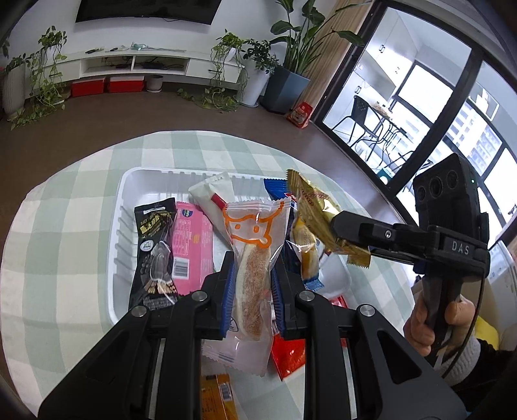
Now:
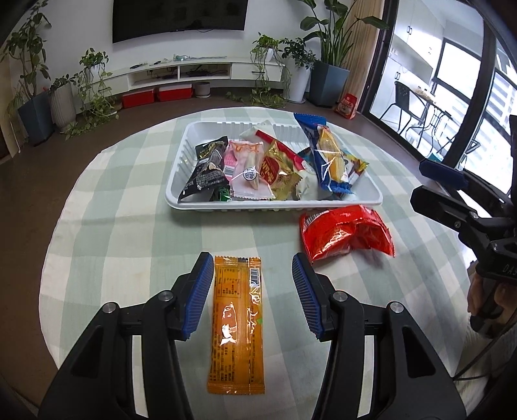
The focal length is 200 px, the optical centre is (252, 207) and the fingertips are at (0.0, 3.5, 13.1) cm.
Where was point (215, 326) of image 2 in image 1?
out of view
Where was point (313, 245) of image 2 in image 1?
[283, 362]
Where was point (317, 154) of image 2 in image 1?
[288, 247]
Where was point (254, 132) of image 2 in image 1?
[209, 195]
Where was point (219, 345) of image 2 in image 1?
out of view
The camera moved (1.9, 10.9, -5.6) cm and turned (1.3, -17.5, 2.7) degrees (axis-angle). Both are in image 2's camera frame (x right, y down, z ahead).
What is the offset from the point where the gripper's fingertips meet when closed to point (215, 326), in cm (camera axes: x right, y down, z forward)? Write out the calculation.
In image 1: out of view, so can't triangulate
Estimated depth ~ 13.7 cm
Right of the camera ~ -3.0 cm
Down from the camera ~ 9.5 cm
From the fingertips = (right, down, depth) - fingertips = (-3.0, 9.5, 13.7) - (0.0, 3.5, 13.1) = (-3.0, 6.0, 0.6) cm
Is that point where the fingertips would close? no
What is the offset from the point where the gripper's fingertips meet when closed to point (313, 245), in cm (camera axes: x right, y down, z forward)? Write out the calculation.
In image 1: (283, 362)
Lens distortion: too large to triangulate
Estimated depth ~ 17.7 cm
Right of the camera ~ 5.7 cm
Down from the camera ~ 3.6 cm
From the fingertips = (right, down, depth) - fingertips = (5.7, 3.6, 17.7) - (0.0, 3.5, 13.1) = (5.7, 0.1, 4.6) cm
Is that point where the fingertips would close? no
